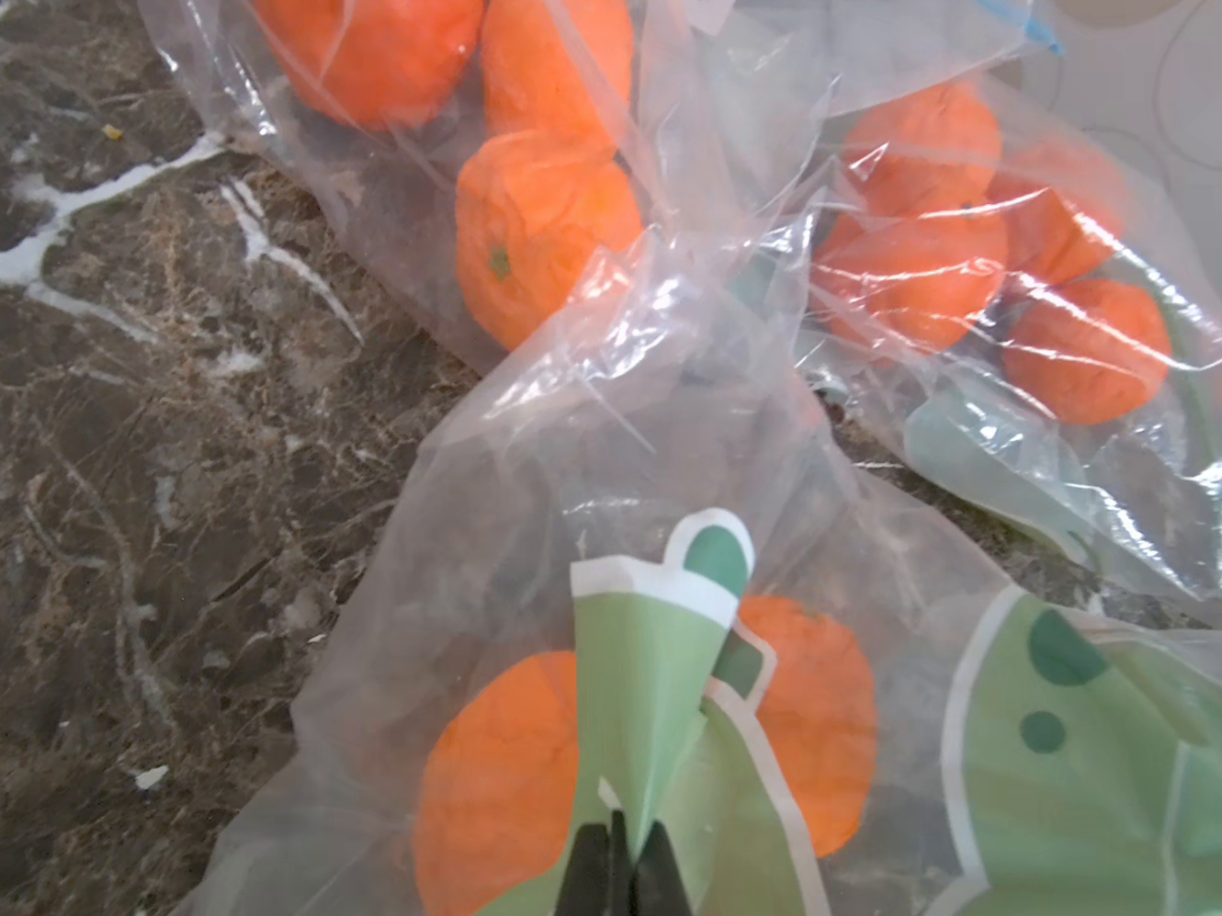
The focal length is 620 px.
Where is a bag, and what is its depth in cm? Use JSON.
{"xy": [1021, 338], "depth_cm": 24.9}
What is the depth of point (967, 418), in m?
0.243
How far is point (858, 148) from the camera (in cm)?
22.9
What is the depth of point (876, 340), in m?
0.248
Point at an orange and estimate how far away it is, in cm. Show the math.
Location: (378, 71)
Edge pixels: (270, 42), (476, 42)
Apparent size = 476 - 270 = 206 px
Actual size ~ 6.4 cm
Depth = focal length * actual size / apparent size = 620 * 6.4 / 206 = 19.3 cm
